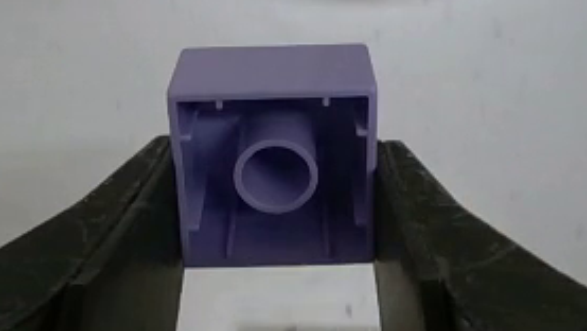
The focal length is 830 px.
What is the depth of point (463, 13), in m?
0.338
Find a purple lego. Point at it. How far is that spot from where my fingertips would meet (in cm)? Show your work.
Where the fingertips would meet: pixel (276, 157), depth ≈ 14.9 cm
Purple lego: pixel (272, 124), depth ≈ 12.7 cm
Ahead = object depth - fingertip depth = 12.7 - 14.9 = -2.2 cm
Right of the fingertips ≈ 0.0 cm
Down from the fingertips ≈ -0.8 cm
Total distance = √(ahead² + right² + down²) = √((-2.2)² + 0.0² + (-0.8)²) = 2.3 cm
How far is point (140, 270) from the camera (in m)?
0.104
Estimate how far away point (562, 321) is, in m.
0.070
